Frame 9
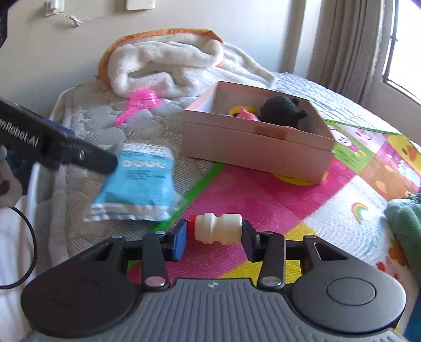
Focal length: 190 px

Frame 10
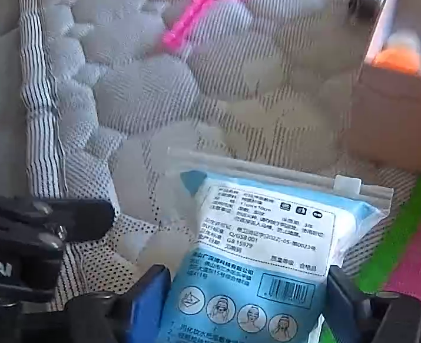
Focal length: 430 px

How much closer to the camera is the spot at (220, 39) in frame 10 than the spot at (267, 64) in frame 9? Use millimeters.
881 millimetres
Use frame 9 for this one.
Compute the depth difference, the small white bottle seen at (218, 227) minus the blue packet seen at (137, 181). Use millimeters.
about -23 millimetres
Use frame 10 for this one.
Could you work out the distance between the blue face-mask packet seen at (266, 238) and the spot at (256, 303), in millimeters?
about 20 millimetres
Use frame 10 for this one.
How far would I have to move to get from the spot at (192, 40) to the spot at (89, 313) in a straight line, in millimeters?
about 286 millimetres
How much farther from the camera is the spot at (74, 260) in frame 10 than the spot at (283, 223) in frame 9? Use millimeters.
42 millimetres
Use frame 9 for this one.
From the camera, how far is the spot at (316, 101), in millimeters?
about 656 millimetres
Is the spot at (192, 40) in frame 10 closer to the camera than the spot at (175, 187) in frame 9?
no
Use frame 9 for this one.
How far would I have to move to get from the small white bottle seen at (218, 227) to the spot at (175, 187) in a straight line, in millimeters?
about 107 millimetres
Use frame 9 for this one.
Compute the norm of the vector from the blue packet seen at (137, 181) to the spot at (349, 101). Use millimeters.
about 1230 millimetres
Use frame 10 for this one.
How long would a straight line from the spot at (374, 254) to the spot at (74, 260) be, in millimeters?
about 159 millimetres
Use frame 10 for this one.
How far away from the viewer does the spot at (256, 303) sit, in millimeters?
about 115 millimetres
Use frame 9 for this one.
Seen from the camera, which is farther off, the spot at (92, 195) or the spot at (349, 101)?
the spot at (349, 101)
